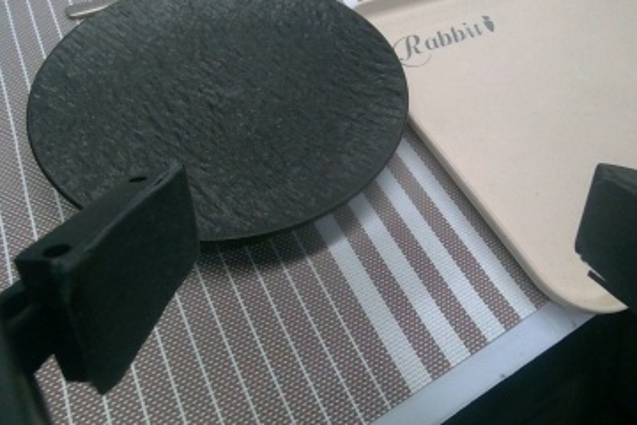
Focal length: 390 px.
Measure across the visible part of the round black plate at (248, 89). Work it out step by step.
Physical span ≈ 20.1 cm
Opposite edges: (27, 120), (404, 120)
Apparent span = 404 - 27 = 377 px
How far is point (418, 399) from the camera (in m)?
0.17
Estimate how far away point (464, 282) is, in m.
0.20
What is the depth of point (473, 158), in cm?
23.8
